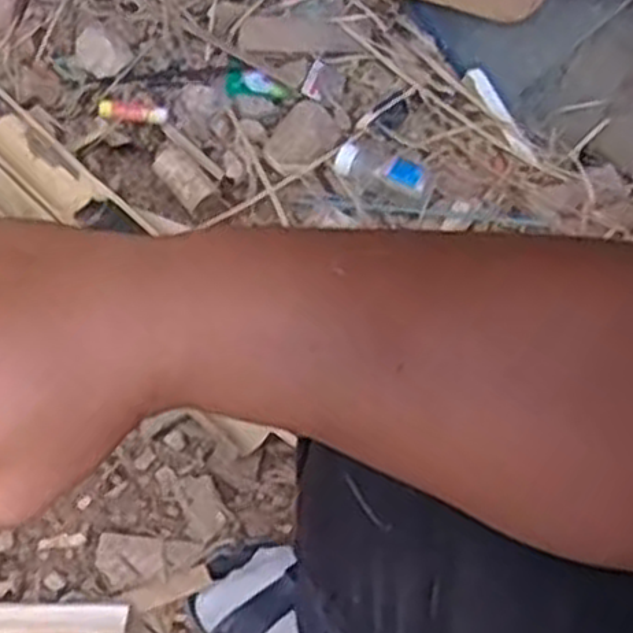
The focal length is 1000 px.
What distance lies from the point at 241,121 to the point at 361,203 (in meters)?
0.161

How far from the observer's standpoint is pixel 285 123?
1027 mm

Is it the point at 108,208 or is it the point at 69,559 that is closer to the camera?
the point at 69,559

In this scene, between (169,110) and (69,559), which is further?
(169,110)

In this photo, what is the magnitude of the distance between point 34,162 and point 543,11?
524 mm

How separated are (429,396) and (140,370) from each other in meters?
0.091

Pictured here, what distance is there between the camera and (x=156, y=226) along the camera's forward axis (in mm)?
973

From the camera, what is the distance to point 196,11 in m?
1.066

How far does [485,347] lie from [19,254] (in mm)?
149

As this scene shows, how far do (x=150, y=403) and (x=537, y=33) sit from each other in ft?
2.551

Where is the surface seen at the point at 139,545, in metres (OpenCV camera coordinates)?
(-0.146, 0.184, 0.838)

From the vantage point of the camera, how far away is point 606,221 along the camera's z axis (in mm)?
971

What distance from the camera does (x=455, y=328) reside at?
32.5 cm

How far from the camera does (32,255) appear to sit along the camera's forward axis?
311mm

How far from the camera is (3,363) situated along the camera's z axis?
0.955 feet

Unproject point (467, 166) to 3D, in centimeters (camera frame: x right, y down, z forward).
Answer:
(14.9, -15.0, 99.8)

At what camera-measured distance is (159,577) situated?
0.819 m

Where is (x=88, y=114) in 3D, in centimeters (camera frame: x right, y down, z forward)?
(-24.8, -21.9, 105.7)

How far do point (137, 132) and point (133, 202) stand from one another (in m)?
0.113

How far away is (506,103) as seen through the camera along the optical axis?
1018mm
